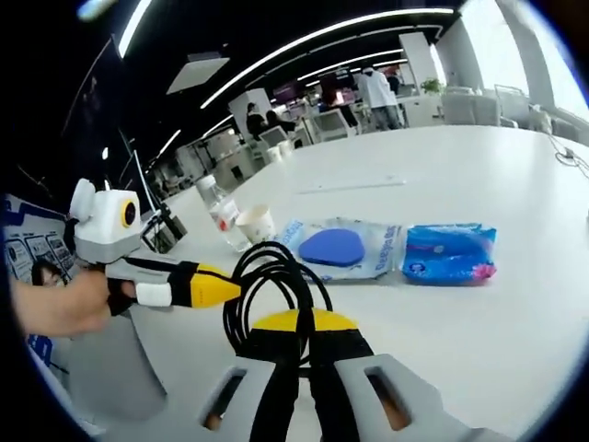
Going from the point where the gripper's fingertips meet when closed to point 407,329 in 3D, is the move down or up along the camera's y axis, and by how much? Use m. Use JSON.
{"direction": "down", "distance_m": 0.057}

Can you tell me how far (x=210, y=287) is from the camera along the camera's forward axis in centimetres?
14.7

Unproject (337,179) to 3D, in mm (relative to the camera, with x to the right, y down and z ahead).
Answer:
(96, -130, 542)

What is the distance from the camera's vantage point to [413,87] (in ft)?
10.81

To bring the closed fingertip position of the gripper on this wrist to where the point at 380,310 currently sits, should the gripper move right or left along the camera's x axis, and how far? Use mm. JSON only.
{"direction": "right", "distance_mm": 77}

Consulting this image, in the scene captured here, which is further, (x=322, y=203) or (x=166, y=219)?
(x=166, y=219)

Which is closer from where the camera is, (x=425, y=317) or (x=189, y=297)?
(x=189, y=297)

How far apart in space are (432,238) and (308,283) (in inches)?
7.11

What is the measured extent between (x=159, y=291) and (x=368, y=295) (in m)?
0.22

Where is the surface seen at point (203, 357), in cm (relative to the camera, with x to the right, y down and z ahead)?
(-15.0, 20.0, 21.1)

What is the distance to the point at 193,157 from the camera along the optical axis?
4412mm

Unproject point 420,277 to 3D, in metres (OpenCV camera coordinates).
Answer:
(0.139, 0.064, 0.197)

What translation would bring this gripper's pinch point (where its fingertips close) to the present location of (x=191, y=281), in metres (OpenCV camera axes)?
(-0.106, -0.007, 0.012)

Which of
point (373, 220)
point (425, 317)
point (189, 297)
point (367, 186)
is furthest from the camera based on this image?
point (367, 186)

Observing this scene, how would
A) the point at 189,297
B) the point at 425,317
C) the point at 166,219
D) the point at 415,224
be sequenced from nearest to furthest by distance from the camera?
the point at 189,297
the point at 425,317
the point at 415,224
the point at 166,219

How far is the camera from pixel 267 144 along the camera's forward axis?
113.79 inches

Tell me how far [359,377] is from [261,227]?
12.02 inches

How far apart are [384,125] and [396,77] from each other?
2.64 metres

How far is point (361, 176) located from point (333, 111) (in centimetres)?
208.9

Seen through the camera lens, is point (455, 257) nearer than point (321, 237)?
Yes

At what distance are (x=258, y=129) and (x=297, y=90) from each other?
101.2 centimetres

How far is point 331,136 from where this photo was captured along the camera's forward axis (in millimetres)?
2408

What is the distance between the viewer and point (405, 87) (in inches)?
133.55

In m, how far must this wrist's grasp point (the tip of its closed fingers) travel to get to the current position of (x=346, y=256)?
0.16

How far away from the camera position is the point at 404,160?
0.49 meters

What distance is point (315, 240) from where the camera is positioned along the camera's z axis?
0.33 meters

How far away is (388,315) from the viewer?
18.8 centimetres
